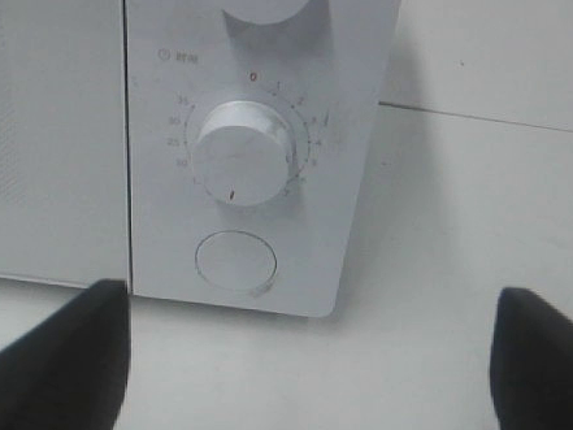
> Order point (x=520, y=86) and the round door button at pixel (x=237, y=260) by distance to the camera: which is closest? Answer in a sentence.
The nearer one is the round door button at pixel (x=237, y=260).
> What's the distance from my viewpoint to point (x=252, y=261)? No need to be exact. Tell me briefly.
Close to 28 centimetres.
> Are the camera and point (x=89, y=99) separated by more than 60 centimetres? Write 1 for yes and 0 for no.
0
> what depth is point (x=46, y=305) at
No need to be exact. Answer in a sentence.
It's 31 centimetres away.
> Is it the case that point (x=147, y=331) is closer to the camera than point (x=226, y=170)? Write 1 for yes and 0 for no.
0
